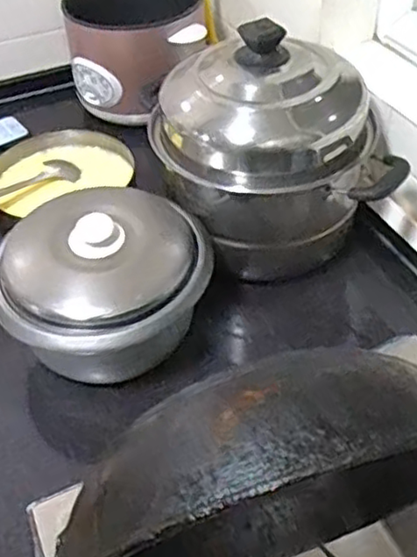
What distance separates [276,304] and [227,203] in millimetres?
157

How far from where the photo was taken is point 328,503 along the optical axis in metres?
0.61

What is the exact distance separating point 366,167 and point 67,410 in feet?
1.36

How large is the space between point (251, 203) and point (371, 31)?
0.32 meters

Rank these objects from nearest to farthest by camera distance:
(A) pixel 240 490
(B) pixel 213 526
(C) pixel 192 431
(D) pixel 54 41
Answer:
(A) pixel 240 490 → (C) pixel 192 431 → (B) pixel 213 526 → (D) pixel 54 41

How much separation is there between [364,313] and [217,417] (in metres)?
0.48

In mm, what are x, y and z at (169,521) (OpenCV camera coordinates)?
(-21, 126, 361)

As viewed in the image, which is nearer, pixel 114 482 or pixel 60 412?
pixel 114 482

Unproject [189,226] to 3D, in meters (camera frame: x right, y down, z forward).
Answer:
(-0.021, -0.057, 0.716)

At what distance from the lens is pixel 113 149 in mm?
913

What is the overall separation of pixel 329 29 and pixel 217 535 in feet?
2.05

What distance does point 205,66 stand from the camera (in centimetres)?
72.4

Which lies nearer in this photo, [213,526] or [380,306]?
[213,526]

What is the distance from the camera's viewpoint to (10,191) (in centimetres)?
82.8

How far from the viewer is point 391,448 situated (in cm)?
36.5

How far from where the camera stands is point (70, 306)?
2.108ft

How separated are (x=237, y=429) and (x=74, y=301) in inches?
12.23

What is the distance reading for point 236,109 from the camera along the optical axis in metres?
0.69

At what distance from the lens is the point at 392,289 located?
31.76 inches

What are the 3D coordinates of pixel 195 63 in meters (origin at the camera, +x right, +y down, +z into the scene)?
(-0.015, -0.245, 0.726)

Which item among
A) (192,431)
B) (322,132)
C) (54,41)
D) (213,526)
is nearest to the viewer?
(192,431)

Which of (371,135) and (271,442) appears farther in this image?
(371,135)

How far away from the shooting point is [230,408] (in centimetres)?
38.6
